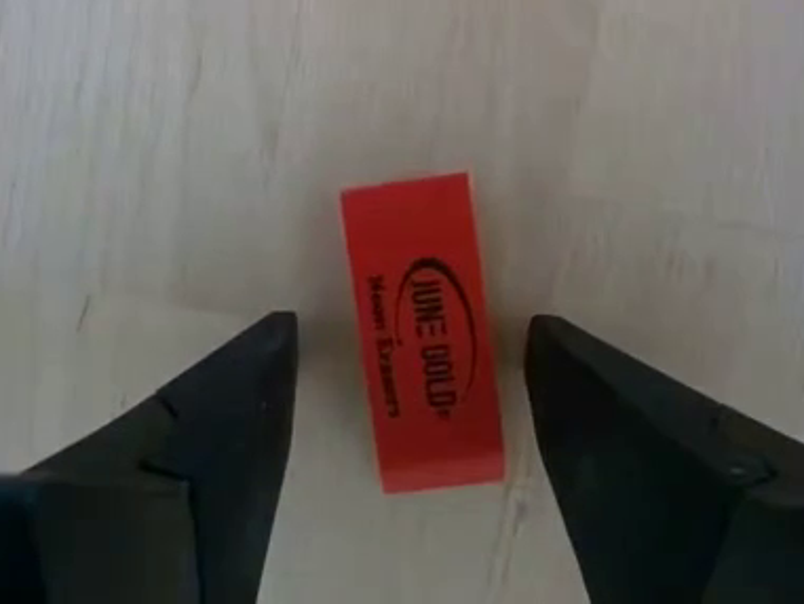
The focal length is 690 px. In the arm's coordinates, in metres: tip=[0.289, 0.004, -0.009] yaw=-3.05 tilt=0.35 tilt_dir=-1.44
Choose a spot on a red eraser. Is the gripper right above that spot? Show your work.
Red eraser: pixel (425, 357)
Spot straight below the gripper: (415, 350)
Offset right in the picture: about 0.001 m
Offset up in the picture: about 0.000 m
Picture right, in the arm's axes = (cos(yaw), sin(yaw)) = (cos(-3.05), sin(-3.05)) = (-0.996, -0.091)
Picture up, in the arm's axes = (-sin(yaw), cos(yaw)) = (0.091, -0.996)
Move = offset right * picture right + offset up * picture up = 0.001 * (-0.996, -0.091) + 0.000 * (0.091, -0.996) = (-0.001, 0.000) m
New position = tip + move = (0.289, 0.004) + (-0.001, 0.000) = (0.288, 0.004) m
Distance to move = sqrt((-0.001)^2 + 0.000^2) = 0.001 m
Lined up (within 0.02 m)? 0.001 < 0.02, so yes
